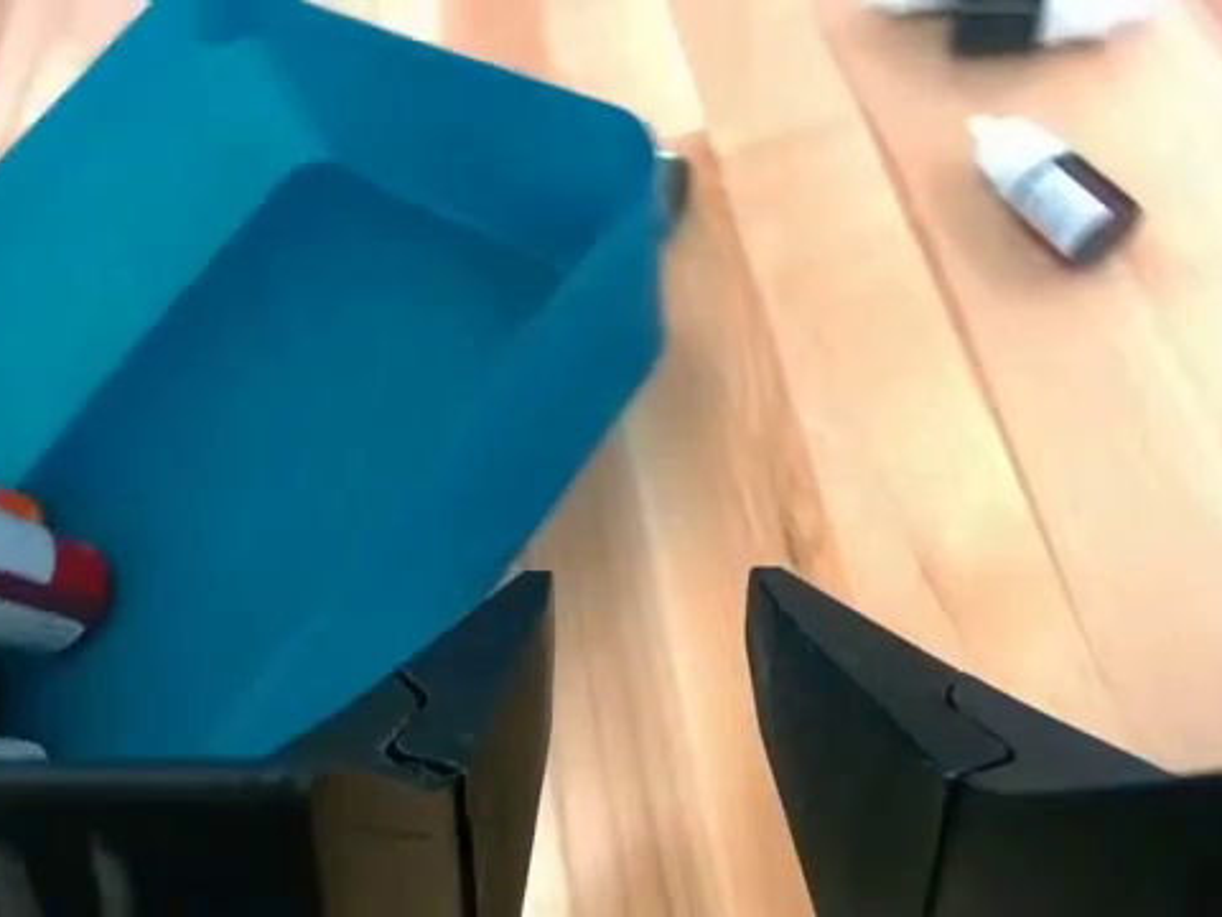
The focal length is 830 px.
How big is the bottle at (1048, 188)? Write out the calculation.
Real size ≈ 5.0 cm
Edge pixels: (969, 122), (1116, 244)
Apparent size = √((1116 − 969)² + (244 − 122)²) = 191 px
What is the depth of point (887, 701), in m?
0.069
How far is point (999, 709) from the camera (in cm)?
6.7
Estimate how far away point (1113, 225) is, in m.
0.191
